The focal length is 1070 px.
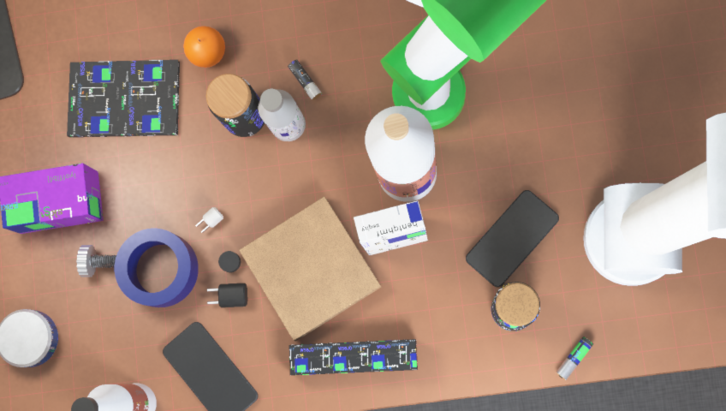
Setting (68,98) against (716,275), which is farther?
(68,98)

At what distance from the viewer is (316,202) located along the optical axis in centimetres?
157.1

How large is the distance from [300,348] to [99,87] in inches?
20.14

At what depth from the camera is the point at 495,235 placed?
155.7 cm

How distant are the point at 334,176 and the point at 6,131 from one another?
518mm

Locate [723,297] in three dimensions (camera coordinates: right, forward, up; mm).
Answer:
(516, 1524, -132)

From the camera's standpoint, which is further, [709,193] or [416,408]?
[416,408]

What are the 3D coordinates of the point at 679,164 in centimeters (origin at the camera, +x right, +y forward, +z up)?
(46.2, 155.8, 5.9)

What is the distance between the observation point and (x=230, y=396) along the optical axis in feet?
5.097

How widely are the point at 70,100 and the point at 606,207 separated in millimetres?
822

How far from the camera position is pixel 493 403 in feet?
7.523

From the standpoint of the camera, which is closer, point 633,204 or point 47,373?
point 633,204

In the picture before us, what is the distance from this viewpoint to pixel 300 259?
1560mm

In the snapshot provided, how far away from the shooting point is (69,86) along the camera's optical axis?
1.645 m

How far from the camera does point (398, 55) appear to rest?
54.65 inches

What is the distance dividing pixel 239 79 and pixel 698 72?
674mm

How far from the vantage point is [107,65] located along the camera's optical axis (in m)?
1.645

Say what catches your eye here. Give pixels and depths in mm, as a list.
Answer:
- bolt (92, 260): 1577 mm
- book (123, 98): 1635 mm
- box (390, 228): 1417 mm
